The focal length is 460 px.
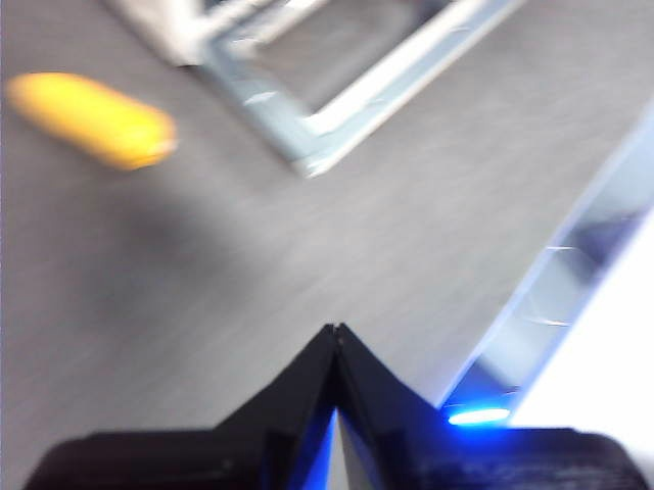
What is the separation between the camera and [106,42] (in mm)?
438

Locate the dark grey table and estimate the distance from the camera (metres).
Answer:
(205, 277), 0.384 metres

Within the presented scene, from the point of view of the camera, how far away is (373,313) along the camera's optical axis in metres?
0.395

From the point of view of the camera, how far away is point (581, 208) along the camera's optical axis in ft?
1.498

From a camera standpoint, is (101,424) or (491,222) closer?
(101,424)

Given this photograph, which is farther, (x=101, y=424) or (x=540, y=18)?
(x=540, y=18)

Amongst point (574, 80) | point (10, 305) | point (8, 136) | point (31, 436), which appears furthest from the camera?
point (574, 80)

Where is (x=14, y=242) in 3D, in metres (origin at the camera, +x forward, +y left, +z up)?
(0.370, 0.254, 0.003)

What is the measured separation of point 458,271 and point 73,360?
321 mm

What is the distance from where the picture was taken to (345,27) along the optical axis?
48.0 cm

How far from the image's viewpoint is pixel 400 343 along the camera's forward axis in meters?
0.390

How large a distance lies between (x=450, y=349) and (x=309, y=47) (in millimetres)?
321

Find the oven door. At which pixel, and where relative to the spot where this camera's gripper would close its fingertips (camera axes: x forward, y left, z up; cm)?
(308,153), offset (25.8, 2.3, 10.5)

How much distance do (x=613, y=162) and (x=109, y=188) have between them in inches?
19.07

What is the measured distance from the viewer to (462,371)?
0.391m

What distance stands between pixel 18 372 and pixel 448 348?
33.3 centimetres

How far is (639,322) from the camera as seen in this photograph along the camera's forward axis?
0.428 meters

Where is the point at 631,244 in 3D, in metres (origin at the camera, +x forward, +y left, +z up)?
(0.456, -0.290, 0.001)

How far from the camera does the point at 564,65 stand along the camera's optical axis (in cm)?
50.7
